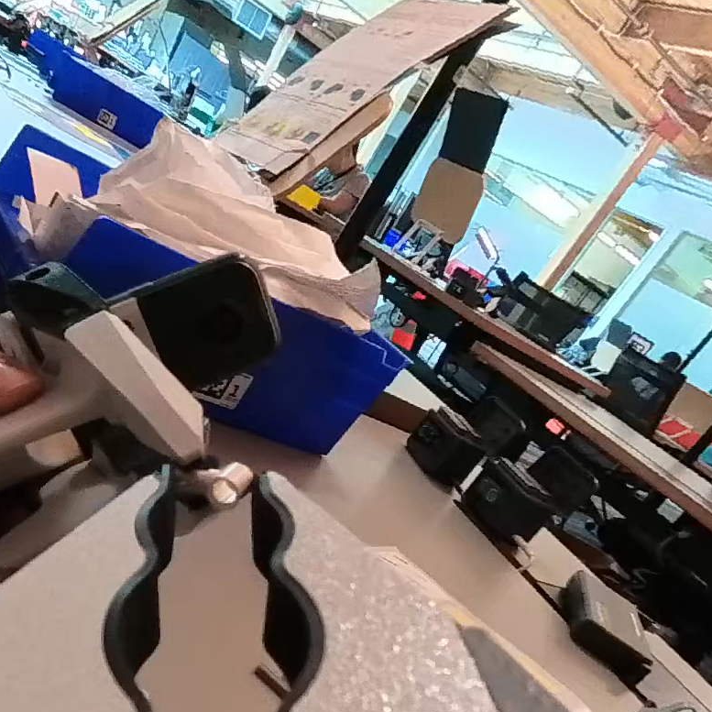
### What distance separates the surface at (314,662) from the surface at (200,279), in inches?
About 8.9 inches.

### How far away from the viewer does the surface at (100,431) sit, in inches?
About 8.5 inches.

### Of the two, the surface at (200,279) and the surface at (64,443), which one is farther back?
The surface at (200,279).

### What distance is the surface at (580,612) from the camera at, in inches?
About 23.6 inches.

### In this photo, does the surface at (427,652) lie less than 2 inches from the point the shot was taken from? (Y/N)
N.

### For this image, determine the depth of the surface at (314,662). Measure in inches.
About 3.3 inches.

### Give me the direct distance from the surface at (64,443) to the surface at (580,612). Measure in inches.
About 19.5 inches.

